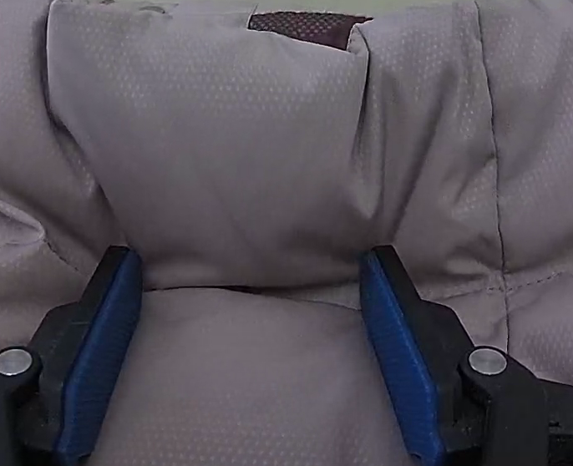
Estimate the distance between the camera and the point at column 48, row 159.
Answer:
Roughly 12.8 cm from the viewpoint.
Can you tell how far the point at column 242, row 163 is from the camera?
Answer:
Close to 12.6 cm.
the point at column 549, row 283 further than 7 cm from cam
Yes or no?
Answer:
Yes
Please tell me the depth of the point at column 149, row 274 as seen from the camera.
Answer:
Maybe 14.1 cm.
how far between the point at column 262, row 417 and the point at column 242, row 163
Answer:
6.0 cm or so.
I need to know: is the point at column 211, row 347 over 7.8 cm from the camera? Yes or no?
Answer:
Yes
